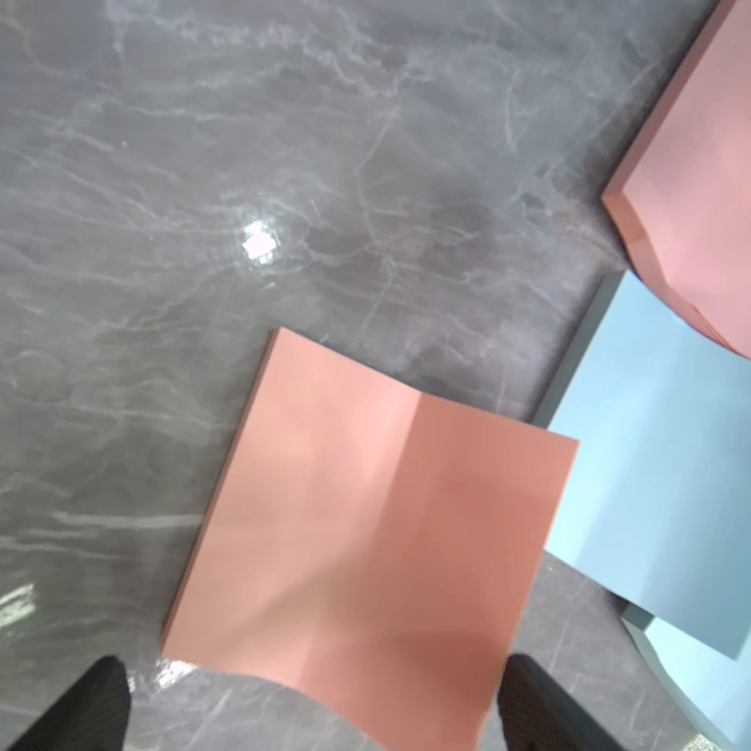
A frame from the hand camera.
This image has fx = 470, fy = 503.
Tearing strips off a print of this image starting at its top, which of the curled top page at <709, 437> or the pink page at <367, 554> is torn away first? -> the curled top page
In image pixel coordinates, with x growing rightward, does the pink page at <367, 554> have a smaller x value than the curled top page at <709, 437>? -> yes
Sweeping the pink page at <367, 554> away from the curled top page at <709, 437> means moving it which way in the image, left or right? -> left
